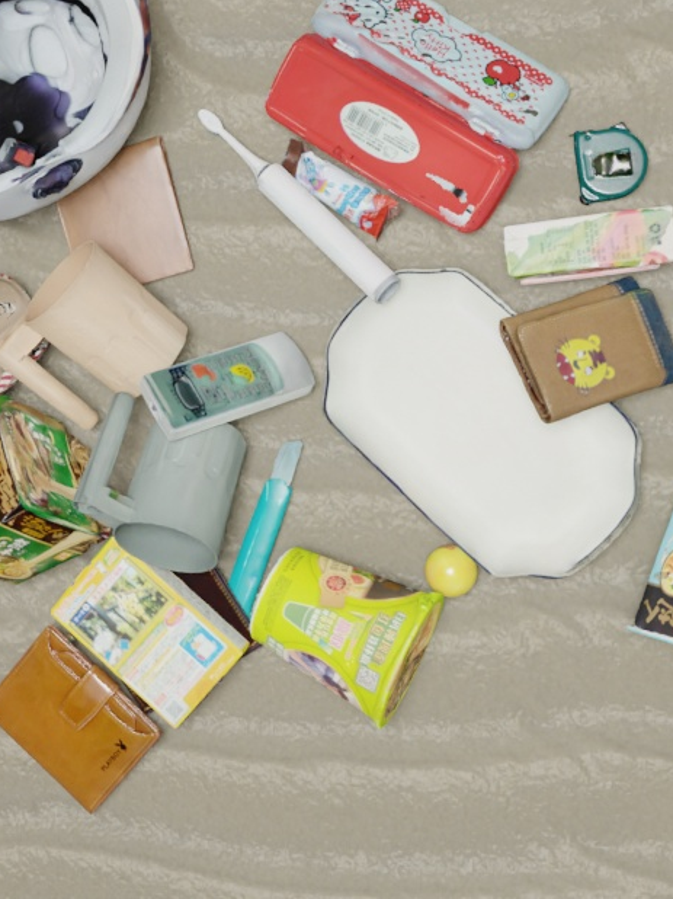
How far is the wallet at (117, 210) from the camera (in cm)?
110.1
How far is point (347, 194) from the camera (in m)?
1.041
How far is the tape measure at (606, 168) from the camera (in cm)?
101.3
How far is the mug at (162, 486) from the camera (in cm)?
103.1
